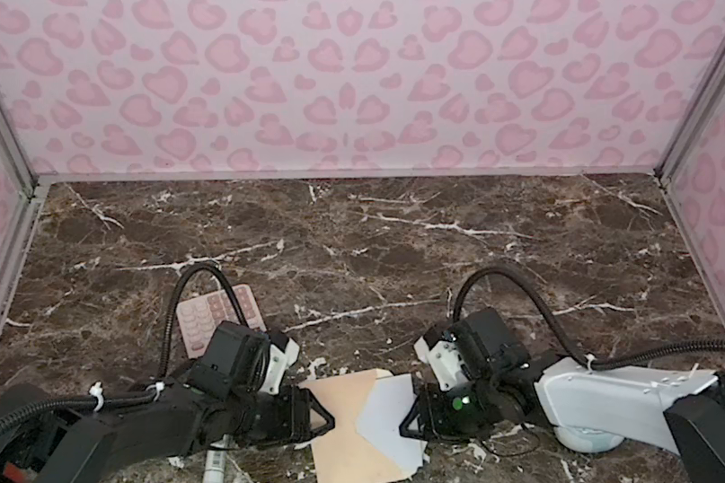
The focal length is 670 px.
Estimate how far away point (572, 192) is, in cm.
120.9
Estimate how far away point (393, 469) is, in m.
0.885
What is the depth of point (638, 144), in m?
1.228
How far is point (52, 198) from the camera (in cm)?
121.0
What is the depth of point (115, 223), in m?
1.171
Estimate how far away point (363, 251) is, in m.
1.121
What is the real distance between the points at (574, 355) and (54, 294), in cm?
78.4
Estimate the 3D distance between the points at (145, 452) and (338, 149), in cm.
74.5
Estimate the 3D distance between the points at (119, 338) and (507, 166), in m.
0.761
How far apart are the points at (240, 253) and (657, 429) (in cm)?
71.3
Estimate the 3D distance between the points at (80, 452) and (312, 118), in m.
0.805
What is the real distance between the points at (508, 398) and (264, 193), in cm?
63.6
